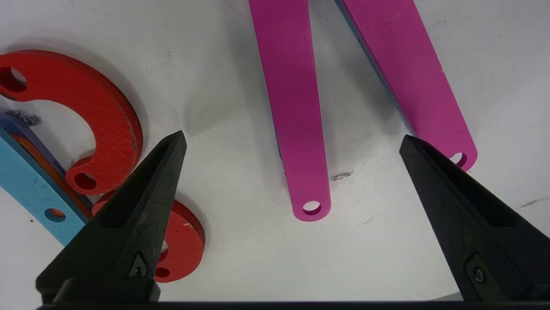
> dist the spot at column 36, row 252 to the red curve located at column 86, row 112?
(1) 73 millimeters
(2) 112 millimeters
2
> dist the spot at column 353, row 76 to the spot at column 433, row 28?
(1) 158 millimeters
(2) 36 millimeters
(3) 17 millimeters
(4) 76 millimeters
2
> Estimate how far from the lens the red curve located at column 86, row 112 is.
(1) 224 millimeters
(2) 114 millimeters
2
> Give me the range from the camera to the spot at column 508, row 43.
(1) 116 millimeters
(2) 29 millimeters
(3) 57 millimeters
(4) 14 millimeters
1
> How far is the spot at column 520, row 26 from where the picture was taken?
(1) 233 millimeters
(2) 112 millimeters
2
